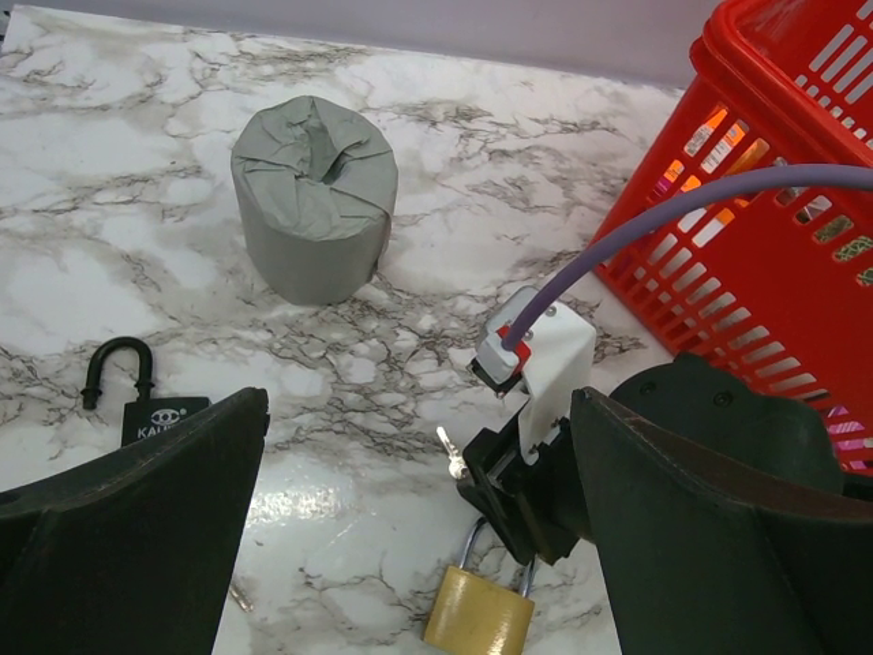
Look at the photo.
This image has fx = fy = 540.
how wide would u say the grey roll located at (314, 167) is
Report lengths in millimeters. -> ~102 mm
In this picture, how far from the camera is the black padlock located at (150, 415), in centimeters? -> ~34.5 cm
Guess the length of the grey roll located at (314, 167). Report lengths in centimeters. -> ~14.7 cm
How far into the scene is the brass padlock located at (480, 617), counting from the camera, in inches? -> ~13.8 in
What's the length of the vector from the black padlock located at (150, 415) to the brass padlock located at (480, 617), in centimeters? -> ~25.3 cm
